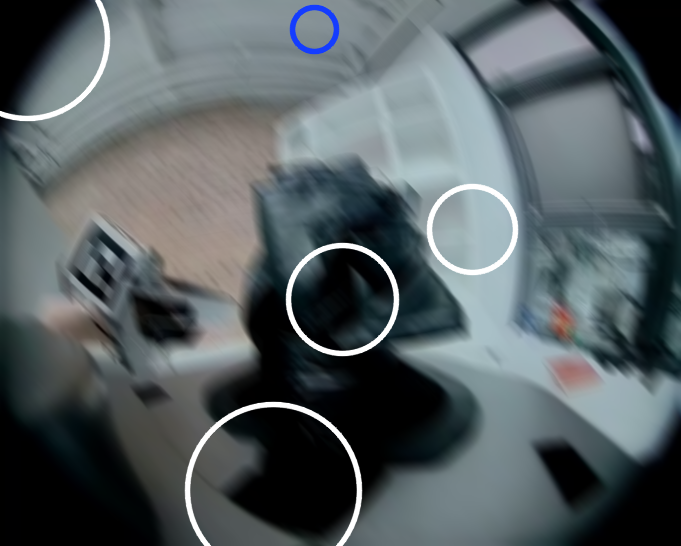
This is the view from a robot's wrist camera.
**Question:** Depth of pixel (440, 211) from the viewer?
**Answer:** 0.753 m

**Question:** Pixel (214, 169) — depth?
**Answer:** 0.925 m

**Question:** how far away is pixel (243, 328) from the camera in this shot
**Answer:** 1.135 m

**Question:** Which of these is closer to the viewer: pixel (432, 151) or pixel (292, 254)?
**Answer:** pixel (292, 254)

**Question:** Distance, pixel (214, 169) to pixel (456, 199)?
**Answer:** 1.623 m

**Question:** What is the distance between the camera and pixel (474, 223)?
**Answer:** 0.515 m

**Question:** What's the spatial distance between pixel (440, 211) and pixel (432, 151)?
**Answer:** 0.344 m

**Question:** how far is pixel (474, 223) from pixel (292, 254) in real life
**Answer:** 0.730 m

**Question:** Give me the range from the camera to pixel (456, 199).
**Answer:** 0.655 m

